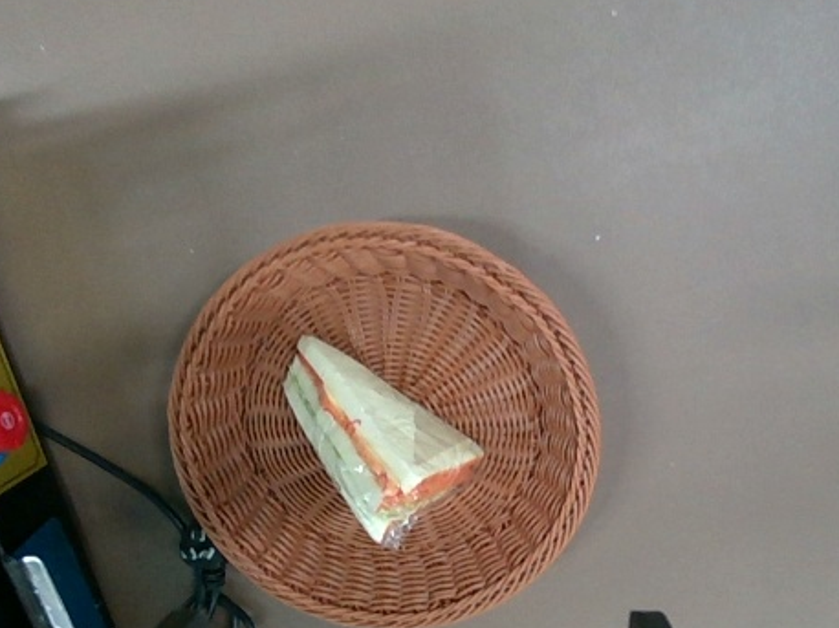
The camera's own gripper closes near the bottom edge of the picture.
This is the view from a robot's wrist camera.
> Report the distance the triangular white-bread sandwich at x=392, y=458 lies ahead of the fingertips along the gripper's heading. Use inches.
10.1
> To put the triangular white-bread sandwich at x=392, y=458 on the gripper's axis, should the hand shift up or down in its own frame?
down
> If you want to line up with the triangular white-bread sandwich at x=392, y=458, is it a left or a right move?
left
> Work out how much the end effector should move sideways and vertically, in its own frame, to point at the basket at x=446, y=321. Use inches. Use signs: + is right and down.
(-0.3, -1.9)
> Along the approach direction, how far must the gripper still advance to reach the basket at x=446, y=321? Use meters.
0.349
